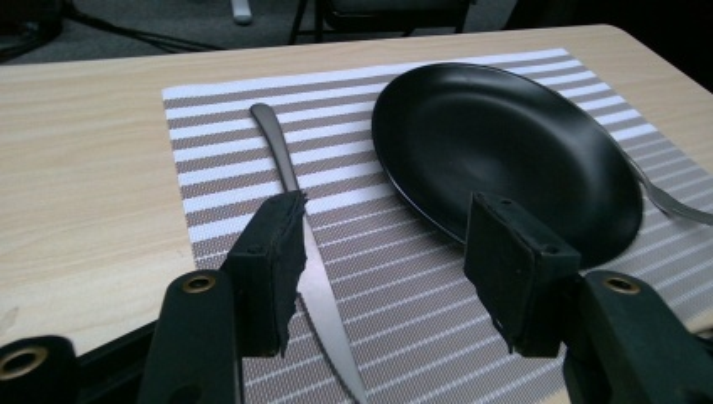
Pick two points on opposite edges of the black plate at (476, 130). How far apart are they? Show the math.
Physical size ≈ 20.4 cm
Edge pixels: (374, 134), (639, 188)
Size in pixels = √((639 - 374)² + (188 - 134)²) = 270 px
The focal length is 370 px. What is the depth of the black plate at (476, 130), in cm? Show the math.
Distance = focal length · physical size / size in pixels = 370 · 20.4 / 270 = 28.0 cm
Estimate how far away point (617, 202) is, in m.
0.27
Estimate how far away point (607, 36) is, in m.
0.48
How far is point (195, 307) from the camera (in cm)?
6.4
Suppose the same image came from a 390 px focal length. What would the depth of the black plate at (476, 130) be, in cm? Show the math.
Distance = focal length · physical size / size in pixels = 390 · 20.4 / 270 = 29.5 cm
